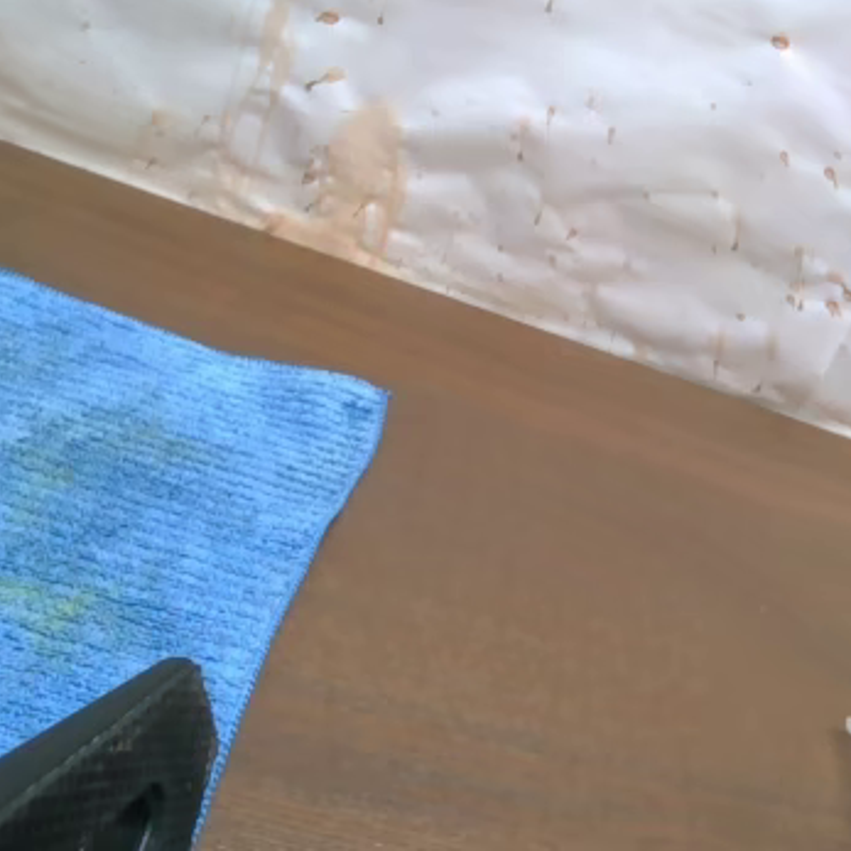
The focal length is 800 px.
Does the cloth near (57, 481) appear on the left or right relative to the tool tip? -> left
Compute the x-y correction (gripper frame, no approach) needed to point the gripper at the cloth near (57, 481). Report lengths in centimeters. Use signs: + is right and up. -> (-20.4, -9.5)
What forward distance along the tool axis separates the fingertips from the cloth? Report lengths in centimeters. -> 19.2
